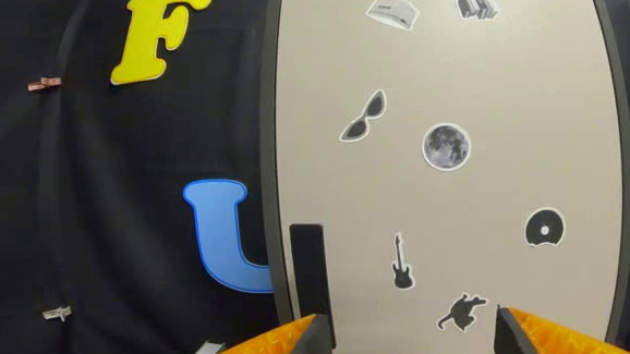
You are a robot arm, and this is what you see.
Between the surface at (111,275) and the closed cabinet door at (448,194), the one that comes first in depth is the closed cabinet door at (448,194).
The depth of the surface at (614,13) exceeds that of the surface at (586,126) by 0.457 metres.
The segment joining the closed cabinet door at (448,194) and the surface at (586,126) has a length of 0.173 metres.
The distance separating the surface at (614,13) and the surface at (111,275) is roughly 1.778 metres.
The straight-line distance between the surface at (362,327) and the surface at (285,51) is 0.336 metres.
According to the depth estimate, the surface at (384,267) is 0.332 metres from the camera.
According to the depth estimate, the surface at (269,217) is 0.360 metres from the camera.
